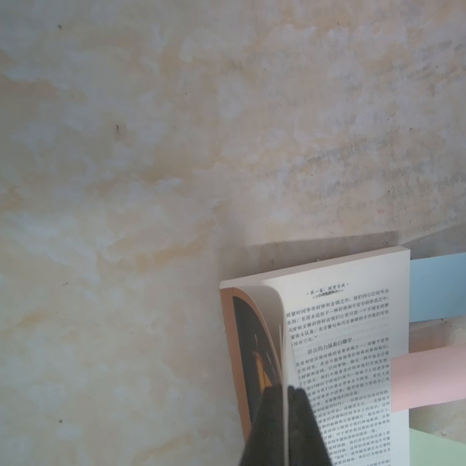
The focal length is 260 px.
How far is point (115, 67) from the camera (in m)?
0.157
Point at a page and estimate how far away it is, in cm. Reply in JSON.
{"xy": [346, 303], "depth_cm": 20.1}
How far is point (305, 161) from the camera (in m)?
0.187
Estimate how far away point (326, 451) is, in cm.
6.4
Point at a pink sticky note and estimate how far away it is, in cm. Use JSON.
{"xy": [431, 376], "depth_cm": 23.2}
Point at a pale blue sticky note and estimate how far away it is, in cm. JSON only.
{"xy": [444, 277], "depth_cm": 22.1}
